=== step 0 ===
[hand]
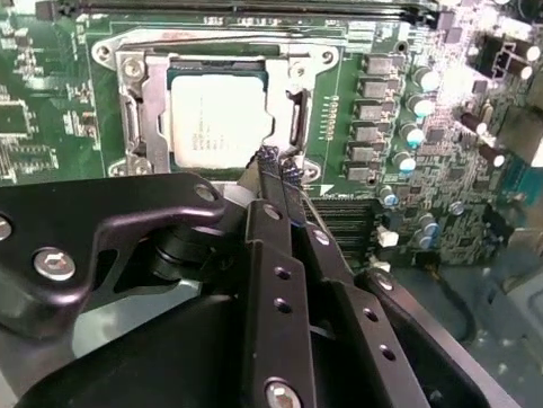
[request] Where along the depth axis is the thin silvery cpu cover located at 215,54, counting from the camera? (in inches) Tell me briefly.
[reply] About 7.2 in from the camera.
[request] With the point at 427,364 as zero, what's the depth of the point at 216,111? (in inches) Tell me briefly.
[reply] About 3.6 in further away.
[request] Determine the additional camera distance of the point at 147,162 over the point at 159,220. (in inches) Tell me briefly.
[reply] Something like 4.2 in.
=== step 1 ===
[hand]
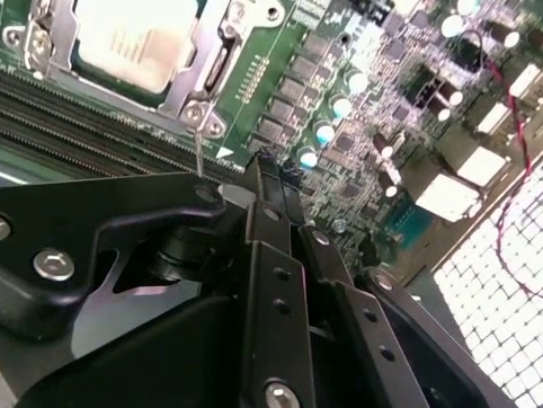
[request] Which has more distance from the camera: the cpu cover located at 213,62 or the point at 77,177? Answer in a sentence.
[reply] The point at 77,177 is the farther one.
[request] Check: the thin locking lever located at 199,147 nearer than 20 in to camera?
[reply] yes
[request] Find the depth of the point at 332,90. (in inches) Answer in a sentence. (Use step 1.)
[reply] It's about 7.9 in away.
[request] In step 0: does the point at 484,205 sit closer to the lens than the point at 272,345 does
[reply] no
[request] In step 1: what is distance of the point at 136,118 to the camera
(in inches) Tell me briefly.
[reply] Roughly 8.0 in.
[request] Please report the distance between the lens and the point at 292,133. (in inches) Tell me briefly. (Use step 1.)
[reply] Estimated at 8.3 in.
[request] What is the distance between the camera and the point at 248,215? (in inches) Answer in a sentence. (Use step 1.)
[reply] I'd say 4.5 in.
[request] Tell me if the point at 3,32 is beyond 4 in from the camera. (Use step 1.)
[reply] yes
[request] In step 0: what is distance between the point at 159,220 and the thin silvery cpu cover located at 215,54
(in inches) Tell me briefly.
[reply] Somewhere around 4.3 in.
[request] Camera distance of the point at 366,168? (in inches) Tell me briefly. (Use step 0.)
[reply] 8.6 in from the camera.
